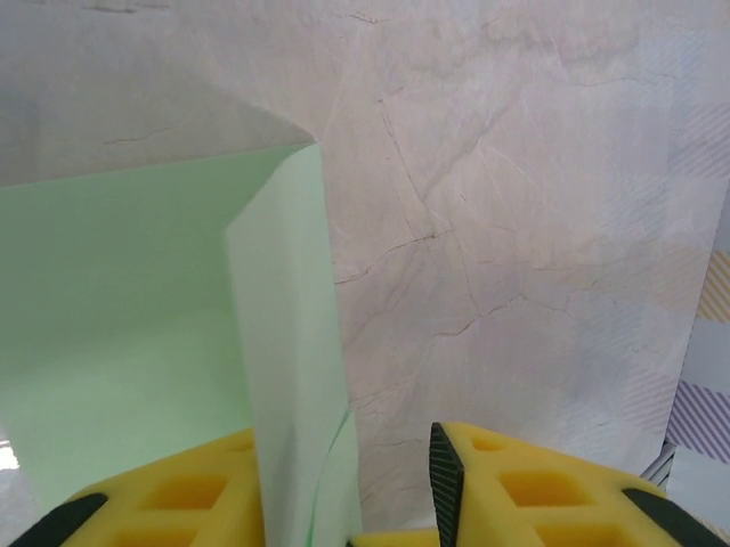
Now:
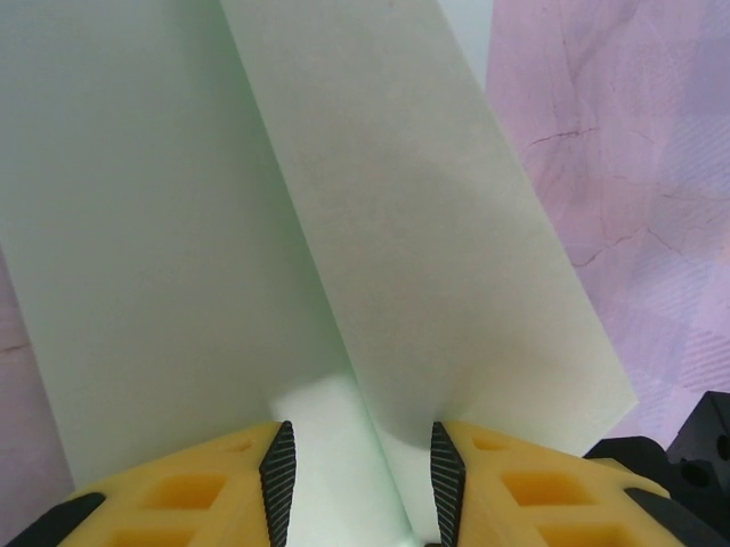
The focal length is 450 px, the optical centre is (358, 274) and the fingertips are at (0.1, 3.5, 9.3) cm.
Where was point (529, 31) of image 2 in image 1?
[377, 175]
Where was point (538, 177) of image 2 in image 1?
[399, 273]
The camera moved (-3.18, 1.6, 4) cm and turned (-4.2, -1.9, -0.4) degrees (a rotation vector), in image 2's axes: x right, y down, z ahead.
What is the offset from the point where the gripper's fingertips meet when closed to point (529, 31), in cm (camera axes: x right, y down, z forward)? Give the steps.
Same point in image 1: (377, 175)
Lens distortion: small
Corrected for the turn = (377, 175) rotated by (4.2, 1.9, 0.4) degrees = (393, 140)
Parallax in x = 393 - 529 = -136 px
Pixels from centre = 393 - 358 = 35 px
Depth = (focal length * move right - pixels from centre * move ahead) / parallax = (450 * (-3.18) - 35 * 4) / (-136) = (-1431 - 140) / (-136) = -1571 / (-136) = 11.6 cm
Right of the camera = (x - centre x) * depth / focal length = (529 - 358) * 11.6 / 450 = 4.4 cm
Down from the camera = (y - centre y) * depth / focal length = (31 - 274) * 11.6 / 450 = -6.3 cm
From the fingertips = (right, down, depth) - fingertips = (4.4, -6.3, 11.6) - (0.1, 3.5, 9.3) = (4.3, -9.8, 2.3) cm
Is that point where the fingertips would close? no
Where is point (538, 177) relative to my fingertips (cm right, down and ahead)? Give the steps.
Same point in image 1: (399, 273)
Lens distortion: small
Corrected for the turn = (399, 273) rotated by (4.2, 1.9, 0.4) degrees = (414, 240)
Parallax in x = 414 - 538 = -124 px
Pixels from centre = 414 - 358 = 56 px
Depth = (focal length * move right - pixels from centre * move ahead) / parallax = (450 * (-3.18) - 56 * 4) / (-124) = (-1431 - 224) / (-124) = -1655 / (-124) = 13.3 cm
Right of the camera = (x - centre x) * depth / focal length = (538 - 358) * 13.3 / 450 = 5.3 cm
Down from the camera = (y - centre y) * depth / focal length = (177 - 274) * 13.3 / 450 = -2.9 cm
From the fingertips = (right, down, depth) - fingertips = (5.3, -2.9, 13.3) - (0.1, 3.5, 9.3) = (5.2, -6.4, 4.0) cm
Is that point where the fingertips would close? no
